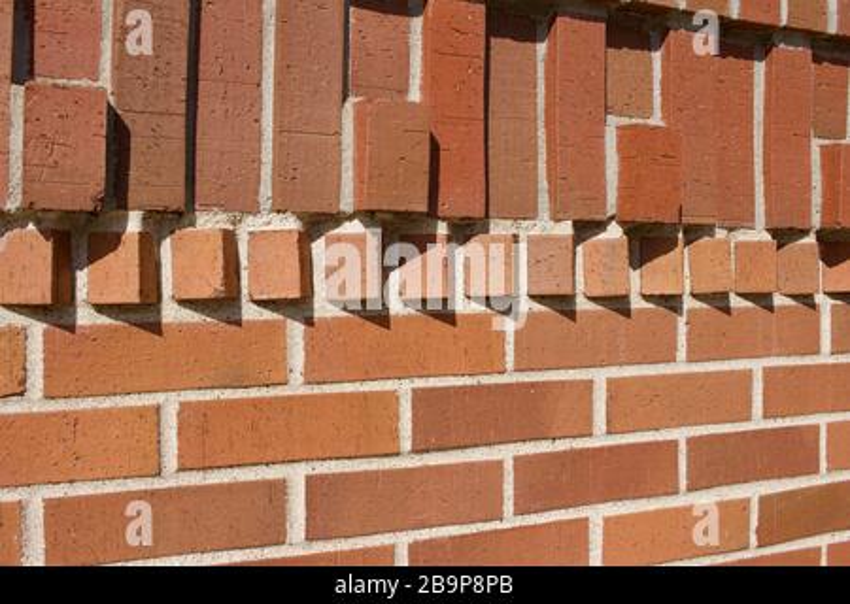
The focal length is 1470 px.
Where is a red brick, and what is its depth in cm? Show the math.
Position in the image: (163, 357)
Endpoints: (46, 363), (284, 352)
Apparent span = sqrt((284 - 46)^2 + (363 - 352)^2) = 238 px
True span ≈ 17.9 cm
Depth = focal length * true span / apparent span = 1470 * 17.9 / 238 = 110.6 cm
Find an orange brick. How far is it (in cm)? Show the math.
Position in the image: (170, 521)
Endpoints: (46, 533), (284, 510)
Apparent span = sqrt((284 - 46)^2 + (533 - 510)^2) = 239 px
True span ≈ 18.1 cm
Depth = focal length * true span / apparent span = 1470 * 18.1 / 239 = 111.3 cm
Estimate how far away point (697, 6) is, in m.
1.29
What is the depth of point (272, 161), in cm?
113.4
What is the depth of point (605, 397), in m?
1.27
